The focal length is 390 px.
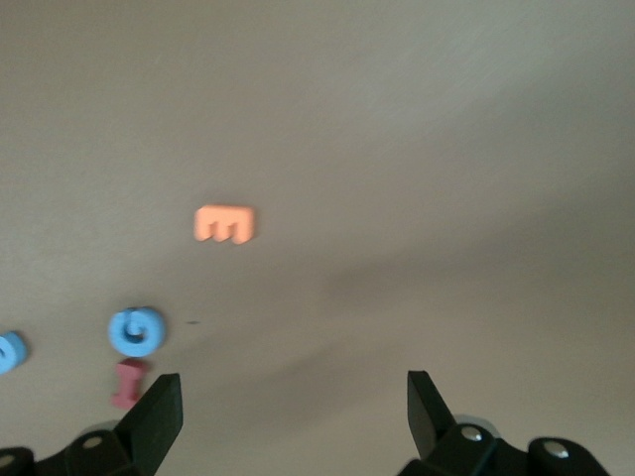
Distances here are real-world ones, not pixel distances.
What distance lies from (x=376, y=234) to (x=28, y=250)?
0.220m

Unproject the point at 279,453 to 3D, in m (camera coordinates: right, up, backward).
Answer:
(-0.028, -0.146, -0.261)

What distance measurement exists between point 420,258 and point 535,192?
7.8cm

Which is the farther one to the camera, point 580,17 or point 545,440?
point 580,17

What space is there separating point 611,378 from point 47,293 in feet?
1.207

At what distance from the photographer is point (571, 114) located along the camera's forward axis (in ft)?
0.717

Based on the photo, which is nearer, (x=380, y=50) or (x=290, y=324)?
(x=380, y=50)

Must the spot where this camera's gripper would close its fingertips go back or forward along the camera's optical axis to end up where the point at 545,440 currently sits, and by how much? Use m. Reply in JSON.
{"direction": "back", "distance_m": 0.064}

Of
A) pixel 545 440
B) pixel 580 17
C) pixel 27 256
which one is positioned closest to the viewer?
pixel 545 440

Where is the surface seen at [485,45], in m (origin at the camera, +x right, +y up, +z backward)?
(0.093, 0.109, -0.214)

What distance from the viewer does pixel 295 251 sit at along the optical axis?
0.778 feet

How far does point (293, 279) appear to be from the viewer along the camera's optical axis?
24.0cm

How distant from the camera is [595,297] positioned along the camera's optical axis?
9.29 inches

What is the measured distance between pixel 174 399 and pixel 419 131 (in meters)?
0.184

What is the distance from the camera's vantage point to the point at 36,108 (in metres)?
0.227

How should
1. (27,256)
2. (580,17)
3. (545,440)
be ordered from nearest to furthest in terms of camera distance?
(545,440)
(580,17)
(27,256)

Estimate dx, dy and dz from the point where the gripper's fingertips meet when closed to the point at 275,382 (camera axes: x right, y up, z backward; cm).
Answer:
(-1.8, -3.4, -8.8)

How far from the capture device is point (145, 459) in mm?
117

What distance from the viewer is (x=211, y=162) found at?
0.229m

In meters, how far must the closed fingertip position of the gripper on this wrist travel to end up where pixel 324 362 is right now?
0.088

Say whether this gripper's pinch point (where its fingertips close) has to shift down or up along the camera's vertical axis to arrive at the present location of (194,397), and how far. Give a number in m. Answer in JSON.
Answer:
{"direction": "down", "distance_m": 0.046}

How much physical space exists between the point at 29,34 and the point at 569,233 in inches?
13.33

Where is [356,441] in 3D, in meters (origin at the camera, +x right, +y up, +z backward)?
(0.025, -0.136, -0.257)

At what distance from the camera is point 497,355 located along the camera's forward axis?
0.244 metres

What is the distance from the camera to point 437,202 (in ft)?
0.753

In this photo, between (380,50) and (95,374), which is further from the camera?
(95,374)

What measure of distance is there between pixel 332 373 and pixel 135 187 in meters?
0.170
